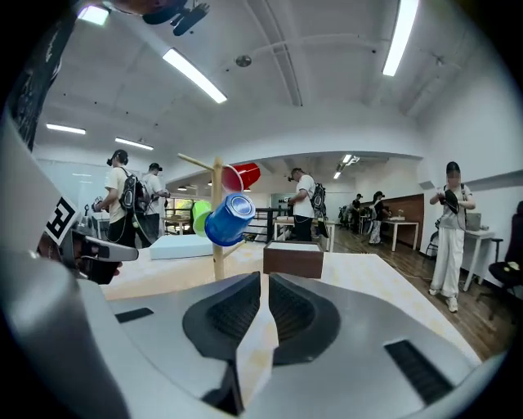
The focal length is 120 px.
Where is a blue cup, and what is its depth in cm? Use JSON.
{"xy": [225, 224], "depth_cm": 17.6}
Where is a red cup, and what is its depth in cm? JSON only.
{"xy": [239, 177], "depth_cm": 27.0}
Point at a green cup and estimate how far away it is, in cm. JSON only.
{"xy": [202, 209], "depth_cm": 25.7}
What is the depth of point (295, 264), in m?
0.39
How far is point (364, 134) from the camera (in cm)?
195.6
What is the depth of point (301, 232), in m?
1.84
